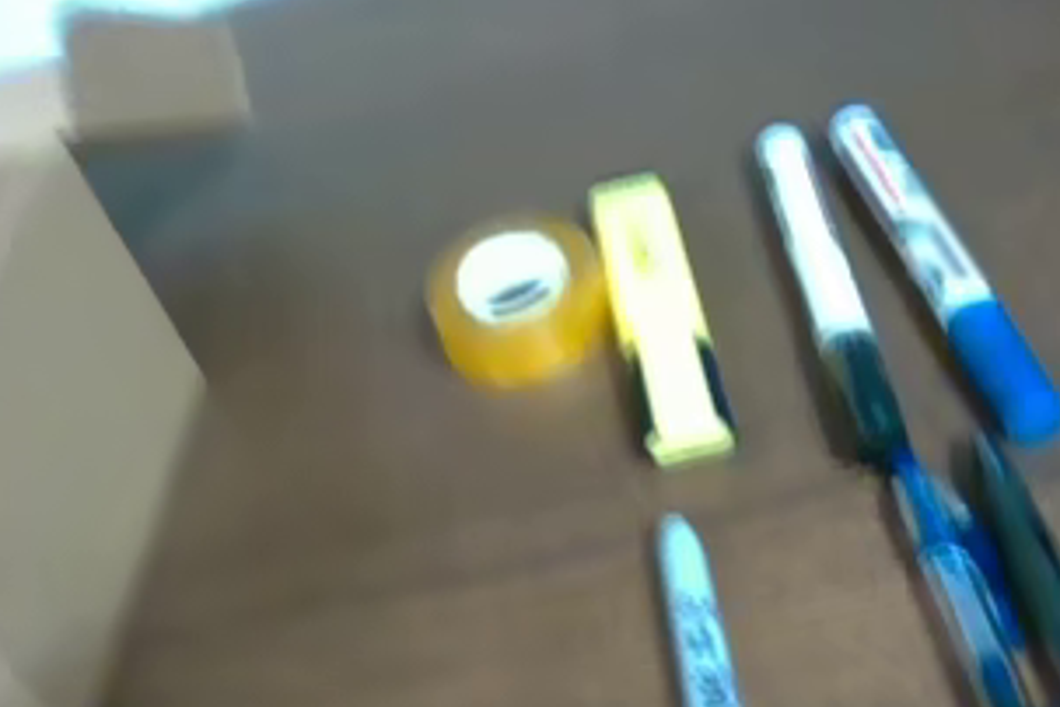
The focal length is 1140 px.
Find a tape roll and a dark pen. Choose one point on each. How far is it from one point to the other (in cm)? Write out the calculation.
Tape roll: pixel (516, 281), depth ≈ 35.7 cm
Dark pen: pixel (1044, 589), depth ≈ 24.4 cm
Gap across the image ≈ 13.0 cm
Depth gap = 35.7 - 24.4 = 11.3 cm
Straight-line distance = √(gap across the image² + depth gap²) = √(13.0² + 11.3²) = 17.2 cm
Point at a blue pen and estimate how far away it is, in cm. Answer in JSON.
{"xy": [991, 348], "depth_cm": 28.6}
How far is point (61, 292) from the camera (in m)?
0.314
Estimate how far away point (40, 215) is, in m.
0.310
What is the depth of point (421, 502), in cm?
32.2
